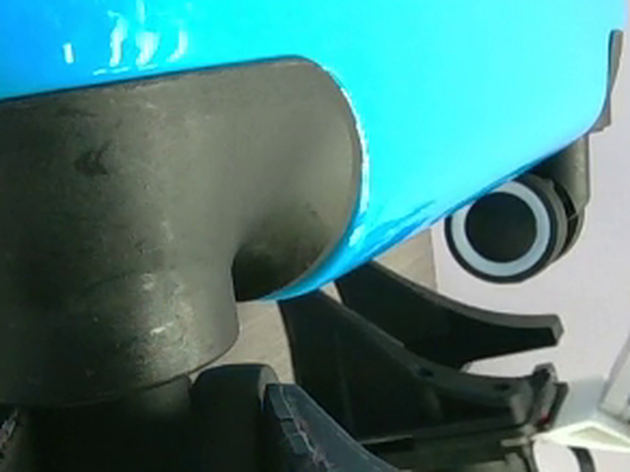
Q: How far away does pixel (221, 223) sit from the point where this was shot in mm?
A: 120
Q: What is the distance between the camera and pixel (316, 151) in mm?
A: 140
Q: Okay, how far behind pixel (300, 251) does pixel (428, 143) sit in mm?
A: 42
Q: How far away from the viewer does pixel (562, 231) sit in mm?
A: 407
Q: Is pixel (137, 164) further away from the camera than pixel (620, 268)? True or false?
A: False.
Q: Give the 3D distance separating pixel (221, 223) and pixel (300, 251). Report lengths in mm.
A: 27
